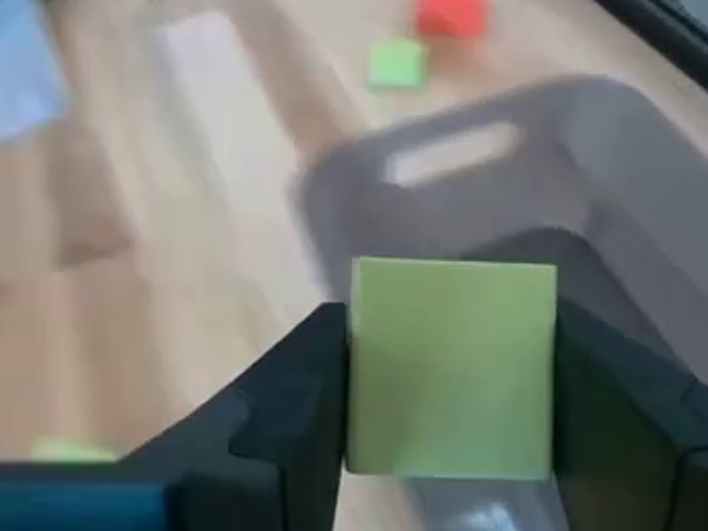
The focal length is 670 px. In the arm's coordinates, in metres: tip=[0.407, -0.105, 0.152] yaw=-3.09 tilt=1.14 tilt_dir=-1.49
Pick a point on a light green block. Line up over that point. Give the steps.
Light green block: pixel (453, 365)
Spot straight below the gripper: (433, 329)
Offset right in the picture ≈ 0.002 m
Offset up in the picture ≈ -0.013 m
Picture right, in the arm's axes = (cos(yaw), sin(yaw)) = (cos(-3.09), sin(-3.09)) = (-0.999, -0.052)
Picture up, in the arm's axes = (-sin(yaw), cos(yaw)) = (0.052, -0.999)
Move = offset right × picture right + offset up × picture up = 0.002 × (-0.999, -0.052) + (-0.013) × (0.052, -0.999) = (-0.003, 0.013) m
Target = tip + move = (0.407, -0.105) + (-0.003, 0.013) = (0.404, -0.092) m
Distance to move = √((-0.003)² + 0.013²) = 0.013 m
Already lined up (within 0.02 m)? 0.013 < 0.02, so yes
